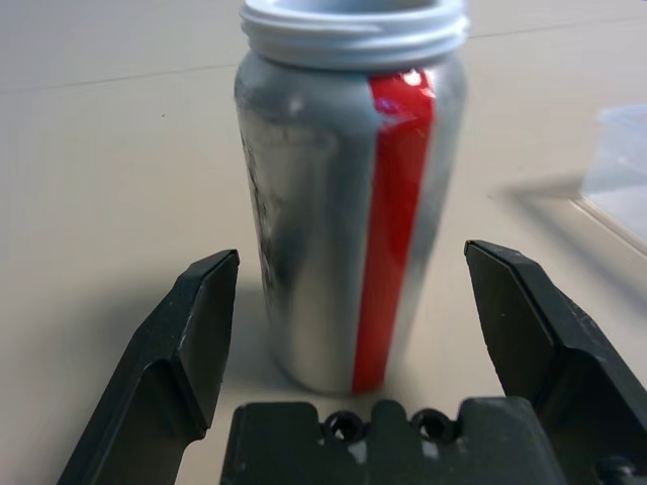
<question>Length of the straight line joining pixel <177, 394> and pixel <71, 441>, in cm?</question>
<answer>6.6</answer>
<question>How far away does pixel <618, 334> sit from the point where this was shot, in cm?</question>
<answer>15.8</answer>
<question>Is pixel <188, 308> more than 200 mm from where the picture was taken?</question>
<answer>Nope.</answer>
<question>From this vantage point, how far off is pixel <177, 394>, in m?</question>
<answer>0.080</answer>
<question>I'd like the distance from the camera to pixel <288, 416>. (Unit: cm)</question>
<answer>6.2</answer>
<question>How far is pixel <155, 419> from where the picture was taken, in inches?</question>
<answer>2.9</answer>
